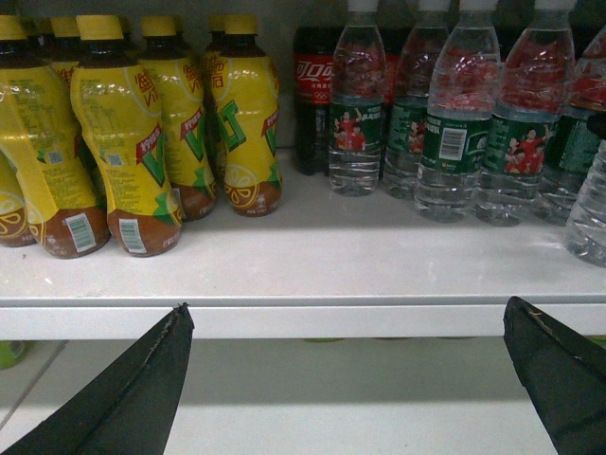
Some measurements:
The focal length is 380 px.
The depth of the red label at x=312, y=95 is 0.48 metres.
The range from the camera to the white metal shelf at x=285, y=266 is 0.36 metres.
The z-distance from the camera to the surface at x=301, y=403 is 0.52 metres.
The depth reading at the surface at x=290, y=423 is 0.49 metres.
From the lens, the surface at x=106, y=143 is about 0.30 metres away.
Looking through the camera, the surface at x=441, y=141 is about 0.38 metres away.
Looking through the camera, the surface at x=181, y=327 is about 0.09 metres away.
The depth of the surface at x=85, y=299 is 0.32 metres.
